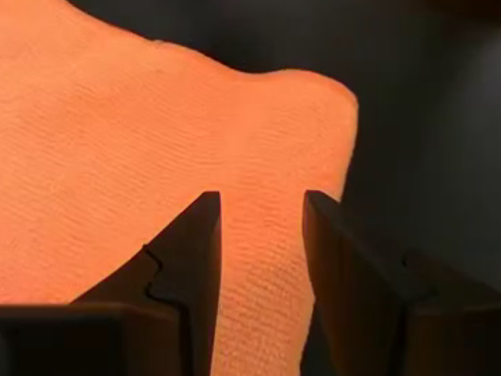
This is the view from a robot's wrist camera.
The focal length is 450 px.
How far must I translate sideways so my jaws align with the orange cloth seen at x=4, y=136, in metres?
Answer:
Left: 0.085 metres
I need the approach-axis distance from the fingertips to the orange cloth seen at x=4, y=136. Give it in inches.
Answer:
Approximately 1.8 inches
